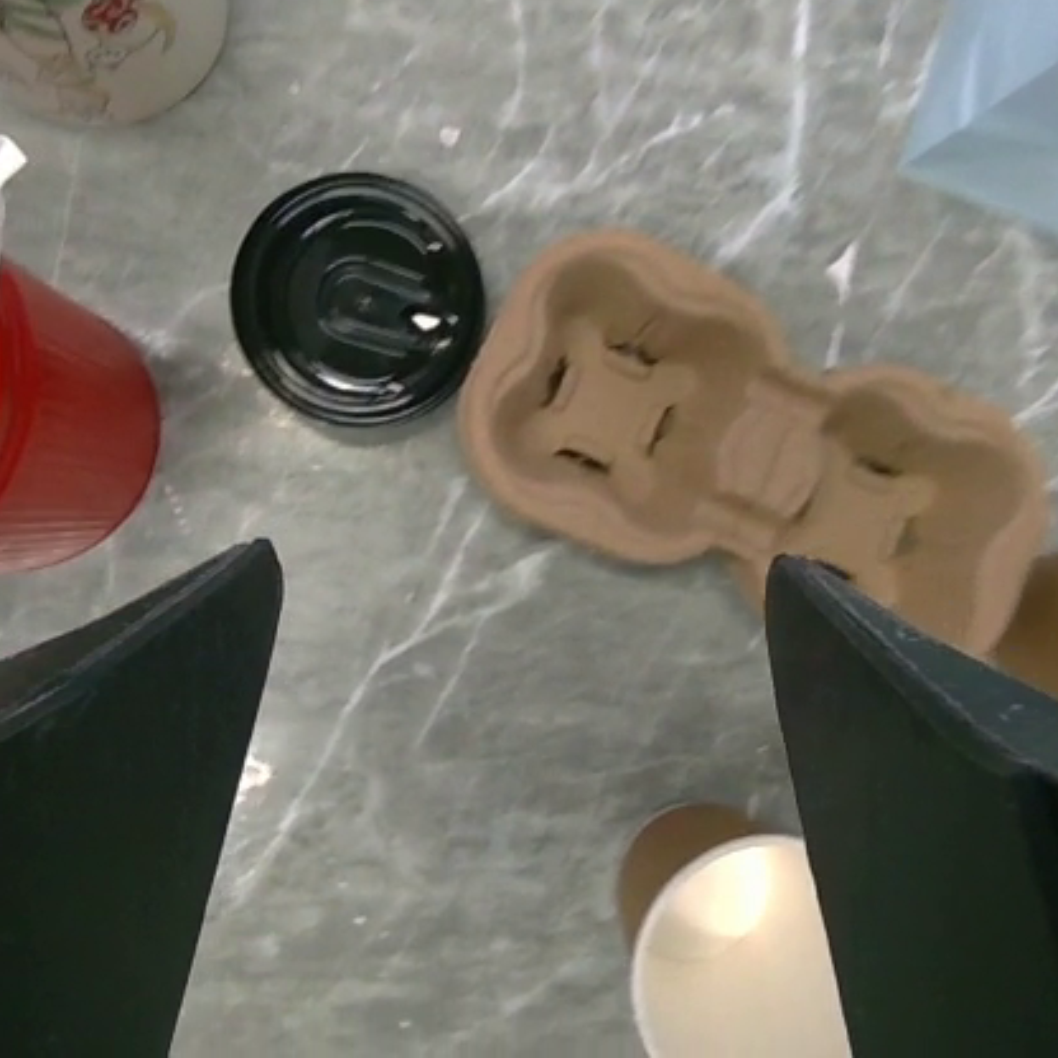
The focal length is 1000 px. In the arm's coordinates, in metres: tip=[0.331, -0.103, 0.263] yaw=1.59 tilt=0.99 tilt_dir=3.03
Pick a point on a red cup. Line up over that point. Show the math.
Red cup: at (67, 428)
Where the gripper would land: (426, 555)
Gap right in the picture ≈ -0.107 m
Gap up in the picture ≈ 0.035 m
Picture right, in the arm's axes = (cos(yaw), sin(yaw)) = (cos(1.59), sin(1.59)) = (-0.019, 1.000)
Picture up, in the arm's axes = (-sin(yaw), cos(yaw)) = (-1.000, -0.019)
Move = gap right * picture right + gap up * picture up = -0.107 * (-0.019, 1.000) + 0.035 * (-1.000, -0.019) = (-0.033, -0.108) m
New position = tip + move = (0.331, -0.103) + (-0.033, -0.108) = (0.298, -0.211) m
Length of the move = sqrt((-0.033)^2 + (-0.108)^2) = 0.113 m
Lined up already (within 0.02 m)? 0.113 >= 0.02, so no
